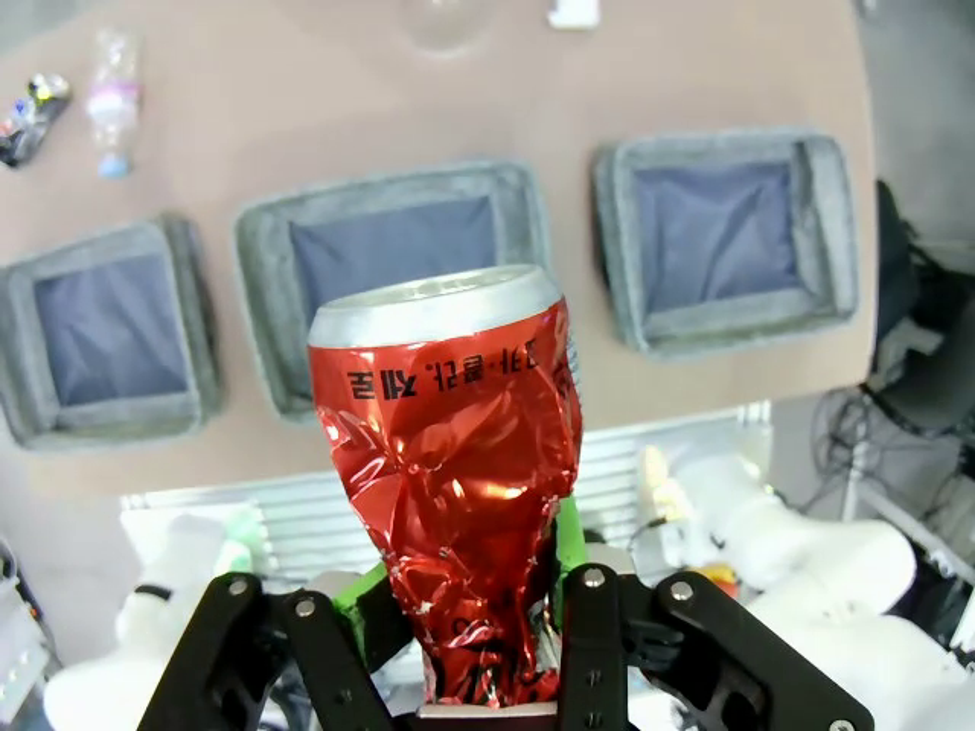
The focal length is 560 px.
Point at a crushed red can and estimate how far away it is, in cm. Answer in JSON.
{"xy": [445, 387], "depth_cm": 9.1}
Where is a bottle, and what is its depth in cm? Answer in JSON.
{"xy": [116, 90], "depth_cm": 42.3}
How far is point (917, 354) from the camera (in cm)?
146.7
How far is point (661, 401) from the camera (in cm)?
64.0
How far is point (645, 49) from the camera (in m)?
0.516
